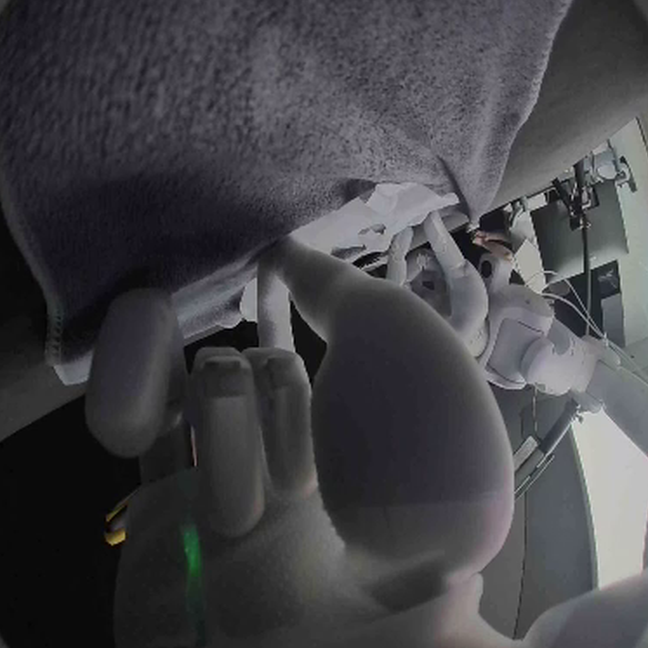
Input: For this image, determine the depth of the spot at pixel (216, 205). In millimetres, please. A rough figure will do. Leave out the unit.
Output: 62
Input: For this image, determine the depth of the spot at pixel (322, 185). In millimetres, please. A rough figure will do. Leave out the unit.
Output: 82
Input: For this image, determine the depth of the spot at pixel (459, 153). In millimetres, please. A rough figure will do. Leave out the unit.
Output: 75
Input: For this image, determine the depth of the spot at pixel (152, 275). In millimetres, please. A rough figure will do. Leave out the unit.
Output: 70
